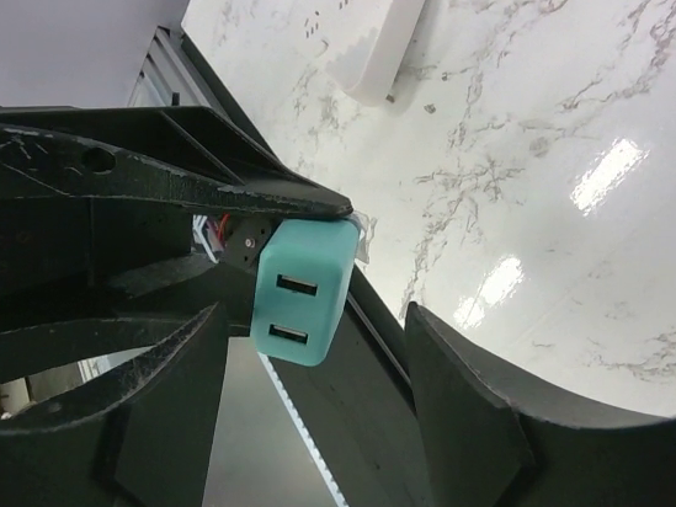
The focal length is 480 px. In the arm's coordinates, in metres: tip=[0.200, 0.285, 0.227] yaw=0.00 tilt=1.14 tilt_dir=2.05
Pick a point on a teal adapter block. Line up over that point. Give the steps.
Teal adapter block: pixel (305, 263)
Where the gripper would land: (315, 316)
Gap right in the picture ~ 0.006 m (measured parallel to the ground, though from here the point appears left of the landing spot)
Gap up in the picture ~ 0.016 m
Picture right, in the arm's axes = (cos(yaw), sin(yaw)) = (cos(0.00), sin(0.00)) = (1.000, 0.000)
Picture up, in the arm's axes = (-sin(yaw), cos(yaw)) = (0.000, 1.000)
Move = gap right * picture right + gap up * picture up = 0.006 * (1.000, 0.000) + 0.016 * (0.000, 1.000) = (0.006, 0.016) m
Goal = tip + move = (0.200, 0.285) + (0.006, 0.016) = (0.206, 0.301) m
Length of the move = sqrt(0.006**2 + 0.016**2) = 0.017 m
Lined up before the move (within 0.02 m)? 0.017 < 0.02, so yes
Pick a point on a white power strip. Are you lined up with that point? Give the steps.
White power strip: pixel (355, 32)
Where the gripper would land: (315, 316)
Gap right in the picture ~ -0.123 m (measured parallel to the ground, though from here the point appears right of the landing spot)
Gap up in the picture ~ 0.204 m
Picture right, in the arm's axes = (cos(yaw), sin(yaw)) = (cos(0.00), sin(0.00)) = (1.000, 0.000)
Picture up, in the arm's axes = (-sin(yaw), cos(yaw)) = (0.000, 1.000)
Move = gap right * picture right + gap up * picture up = -0.123 * (1.000, 0.000) + 0.204 * (0.000, 1.000) = (-0.123, 0.204) m
Goal = tip + move = (0.200, 0.285) + (-0.123, 0.204) = (0.077, 0.489) m
Length of the move = sqrt((-0.123)**2 + 0.204**2) = 0.238 m
Lined up (within 0.02 m)? 0.238 >= 0.02, so no
